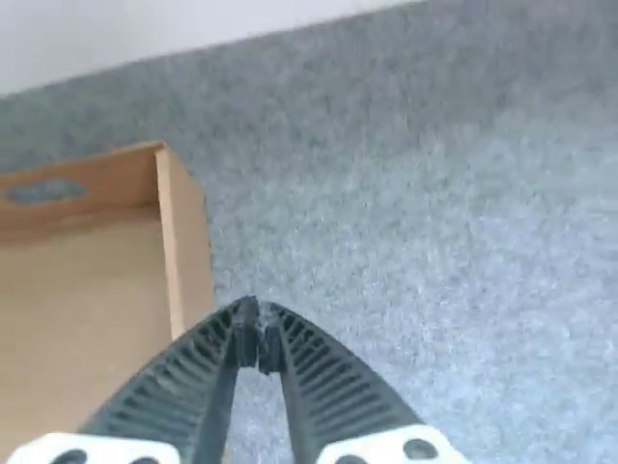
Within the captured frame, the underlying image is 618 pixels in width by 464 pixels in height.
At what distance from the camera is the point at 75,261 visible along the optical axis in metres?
0.314

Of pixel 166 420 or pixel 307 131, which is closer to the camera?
pixel 166 420

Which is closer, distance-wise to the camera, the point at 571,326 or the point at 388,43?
the point at 571,326

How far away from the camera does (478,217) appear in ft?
0.916

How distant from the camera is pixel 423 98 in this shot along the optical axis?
0.306 m

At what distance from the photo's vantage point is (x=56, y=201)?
0.299 metres

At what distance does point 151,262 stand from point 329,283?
0.127m

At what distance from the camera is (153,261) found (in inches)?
12.04

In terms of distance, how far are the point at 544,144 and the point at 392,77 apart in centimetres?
11.2

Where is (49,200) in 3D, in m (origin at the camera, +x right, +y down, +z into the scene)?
(-0.182, -0.022, 0.299)

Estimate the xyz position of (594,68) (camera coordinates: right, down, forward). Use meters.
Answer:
(0.187, -0.111, 0.294)

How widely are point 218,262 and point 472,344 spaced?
0.171 meters

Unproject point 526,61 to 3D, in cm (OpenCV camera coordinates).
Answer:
(14.5, -11.8, 30.2)

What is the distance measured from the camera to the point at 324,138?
1.018ft

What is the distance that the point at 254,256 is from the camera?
0.295 meters

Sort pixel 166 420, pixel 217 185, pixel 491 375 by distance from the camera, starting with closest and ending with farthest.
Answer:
pixel 166 420, pixel 491 375, pixel 217 185

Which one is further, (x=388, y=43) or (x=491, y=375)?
(x=388, y=43)

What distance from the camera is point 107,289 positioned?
0.996ft

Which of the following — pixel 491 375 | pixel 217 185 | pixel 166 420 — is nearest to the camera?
pixel 166 420

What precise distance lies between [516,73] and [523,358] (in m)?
0.188

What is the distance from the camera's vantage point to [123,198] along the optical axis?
304mm

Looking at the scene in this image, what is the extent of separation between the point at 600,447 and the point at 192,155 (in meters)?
0.314

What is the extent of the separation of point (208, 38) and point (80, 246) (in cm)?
18.3
